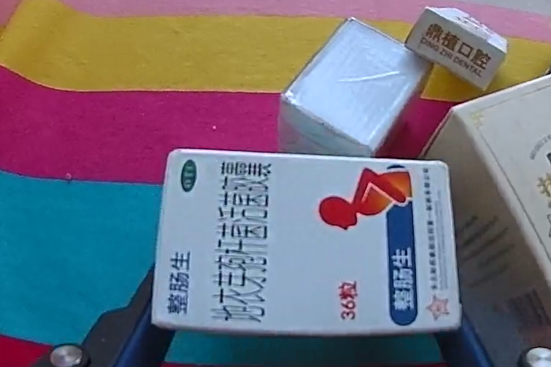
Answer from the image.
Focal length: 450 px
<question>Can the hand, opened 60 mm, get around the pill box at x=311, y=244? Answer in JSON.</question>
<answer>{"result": true}</answer>
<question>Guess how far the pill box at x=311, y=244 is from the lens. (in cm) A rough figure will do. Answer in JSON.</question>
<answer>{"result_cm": 9}</answer>
